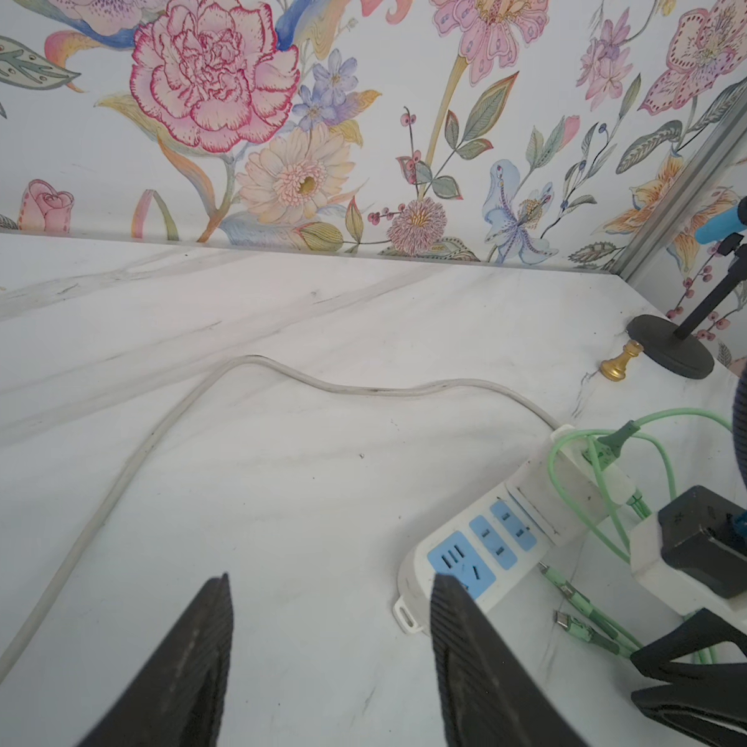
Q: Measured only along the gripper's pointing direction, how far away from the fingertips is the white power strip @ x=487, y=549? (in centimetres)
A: 12.7
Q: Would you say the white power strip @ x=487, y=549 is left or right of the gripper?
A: right
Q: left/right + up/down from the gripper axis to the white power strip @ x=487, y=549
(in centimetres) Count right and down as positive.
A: (9.8, 13.3)
